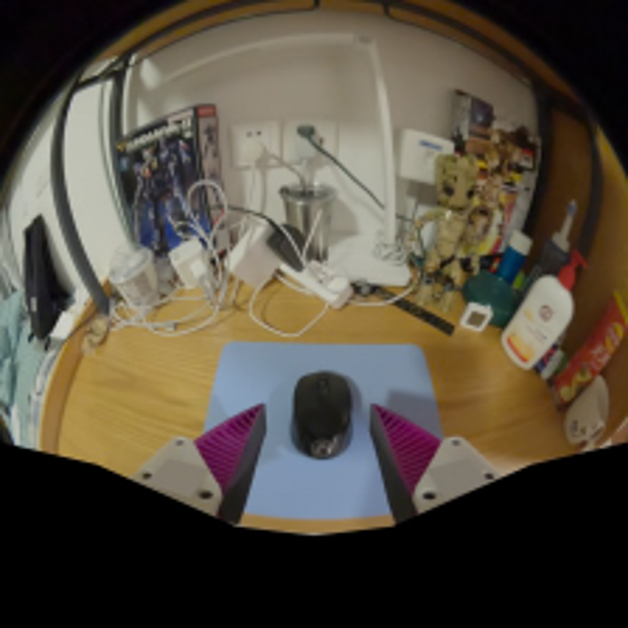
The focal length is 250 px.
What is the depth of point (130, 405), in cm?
23.9
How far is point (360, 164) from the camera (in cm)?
36.9
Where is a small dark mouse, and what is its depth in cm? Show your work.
Pixel: (321, 407)
Endpoints: (292, 416), (349, 416)
Apparent size = 349 - 292 = 57 px
Actual size ≈ 5.1 cm
Distance = focal length × actual size / apparent size = 250 × 5.1 / 57 = 22.4 cm
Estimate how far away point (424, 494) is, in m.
0.065
